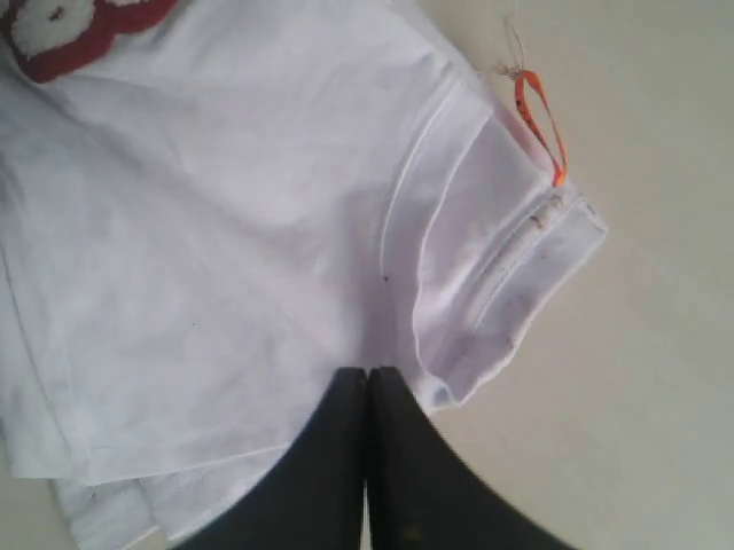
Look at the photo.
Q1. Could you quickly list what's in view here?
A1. White fabric, orange loop, dark gripper, pale surface

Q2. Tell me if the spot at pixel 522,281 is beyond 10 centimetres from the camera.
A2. yes

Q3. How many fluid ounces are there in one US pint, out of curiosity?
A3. One US pint equals 16 US fluid ounces.

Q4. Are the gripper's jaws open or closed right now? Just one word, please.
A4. Closed

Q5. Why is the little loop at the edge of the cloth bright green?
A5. It's orange, not green.

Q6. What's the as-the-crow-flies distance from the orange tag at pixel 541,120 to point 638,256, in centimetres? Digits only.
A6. 7.2

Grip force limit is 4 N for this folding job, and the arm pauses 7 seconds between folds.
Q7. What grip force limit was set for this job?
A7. 4 N

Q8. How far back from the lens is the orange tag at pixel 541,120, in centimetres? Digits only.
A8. 25.2

